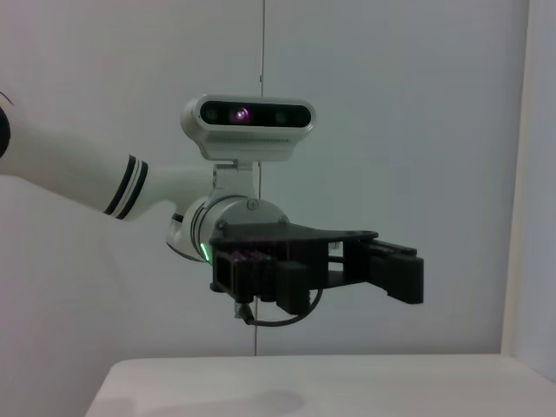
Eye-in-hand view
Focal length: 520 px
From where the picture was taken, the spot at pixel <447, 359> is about 69.6 cm away.
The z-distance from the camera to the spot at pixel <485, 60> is 68.6 cm.
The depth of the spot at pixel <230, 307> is 69.1 cm.
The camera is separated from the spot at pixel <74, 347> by 65.9 cm.
